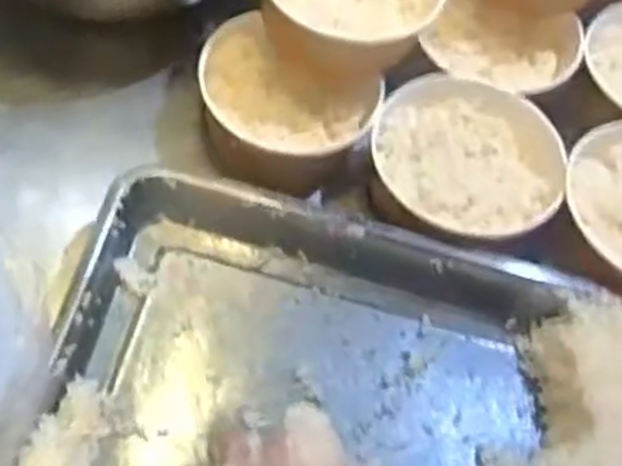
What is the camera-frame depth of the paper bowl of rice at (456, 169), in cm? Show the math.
Edge pixels: (370, 158), (566, 158)
Real size parallel to the image plane ~ 17.0 cm
Size in pixels = 566 - 370 = 196 px
Focal length ~ 840 px
Distance = focal length * real size / size in pixels = 840 * 17.0 / 196 = 72.9 cm
